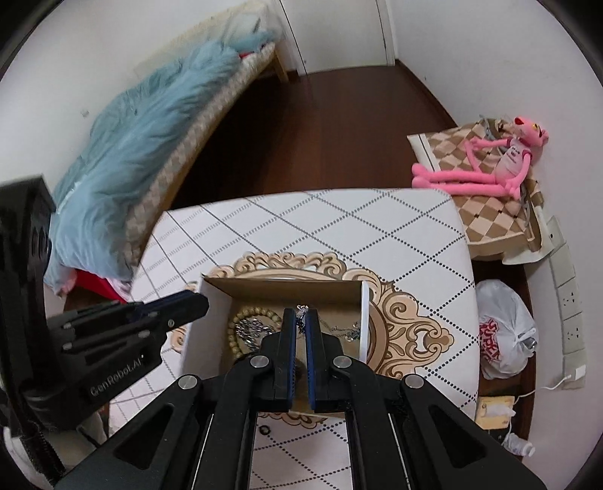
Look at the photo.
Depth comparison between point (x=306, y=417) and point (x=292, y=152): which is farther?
point (x=292, y=152)
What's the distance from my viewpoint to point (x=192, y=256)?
roughly 14.0 inches
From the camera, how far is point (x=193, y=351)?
roughly 8.5 inches
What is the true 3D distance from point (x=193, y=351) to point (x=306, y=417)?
roughly 5.6 inches
